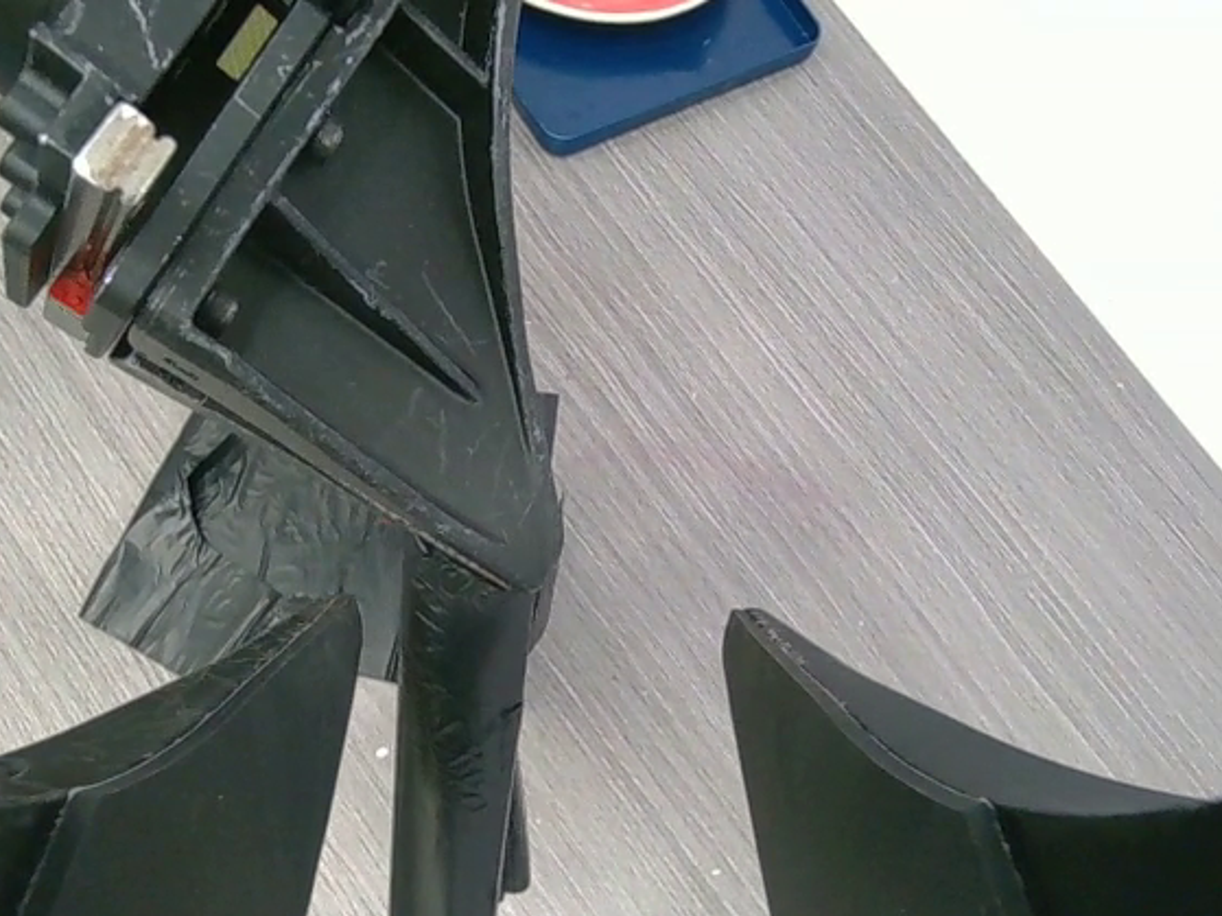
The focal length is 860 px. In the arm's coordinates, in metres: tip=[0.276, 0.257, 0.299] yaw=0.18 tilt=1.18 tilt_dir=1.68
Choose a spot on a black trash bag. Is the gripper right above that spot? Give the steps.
Black trash bag: pixel (239, 534)
Where the gripper would land: (525, 639)
Gap right in the image ≈ -0.107 m
Gap up in the image ≈ 0.093 m
Image right, in the arm's axes = (cos(yaw), sin(yaw)) = (cos(0.18), sin(0.18)) = (0.984, 0.179)
Image up, in the arm's axes = (-sin(yaw), cos(yaw)) = (-0.179, 0.984)
Move = gap right · image right + gap up · image up = -0.107 · (0.984, 0.179) + 0.093 · (-0.179, 0.984) = (-0.122, 0.072) m
Goal = tip + move = (0.276, 0.257) + (-0.122, 0.072) = (0.154, 0.329) m
Distance to move = √((-0.122)² + 0.072²) = 0.142 m
Lined up (within 0.02 m)? 0.142 ≥ 0.02, so no
